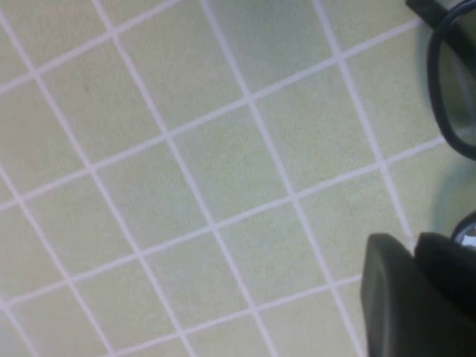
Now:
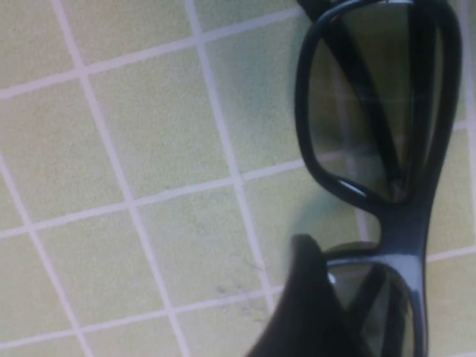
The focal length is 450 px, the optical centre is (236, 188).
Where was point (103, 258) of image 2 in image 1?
[273, 245]
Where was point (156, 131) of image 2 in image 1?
[310, 134]
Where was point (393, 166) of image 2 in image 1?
out of view
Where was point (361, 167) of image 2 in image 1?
out of view
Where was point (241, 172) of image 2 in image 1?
[385, 157]
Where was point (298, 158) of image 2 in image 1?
[434, 137]
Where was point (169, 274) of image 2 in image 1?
[328, 253]
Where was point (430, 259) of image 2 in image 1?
out of view
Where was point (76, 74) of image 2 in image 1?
[245, 101]
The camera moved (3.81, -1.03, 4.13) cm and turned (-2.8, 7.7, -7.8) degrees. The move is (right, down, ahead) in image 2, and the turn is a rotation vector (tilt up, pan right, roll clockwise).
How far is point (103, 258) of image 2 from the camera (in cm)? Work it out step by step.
In image 1: (273, 245)
Lens distortion: small
Corrected for the turn = (273, 245) rotated by (2.8, -7.7, 7.8) degrees = (206, 223)
Shift in x = 206 - 103 = 103 px
Pixels from centre = 206 - 236 = -30 px
Depth = (focal length * move right - pixels from centre * move ahead) / shift = (450 * 3.81 - (-30) * 4.13) / 103 = (1714.5 - (-123.9)) / 103 = 1838.4 / 103 = 17.8 cm
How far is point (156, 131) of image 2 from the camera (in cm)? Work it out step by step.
In image 1: (310, 134)
Lens distortion: small
Corrected for the turn = (310, 134) rotated by (2.8, -7.7, 7.8) degrees = (257, 119)
Shift in x = 257 - 156 = 101 px
Pixels from centre = 257 - 236 = 21 px
Depth = (focal length * move right - pixels from centre * move ahead) / shift = (450 * 3.81 - 21 * 4.13) / 101 = (1714.5 - 86.73) / 101 = 1627.77 / 101 = 16.1 cm
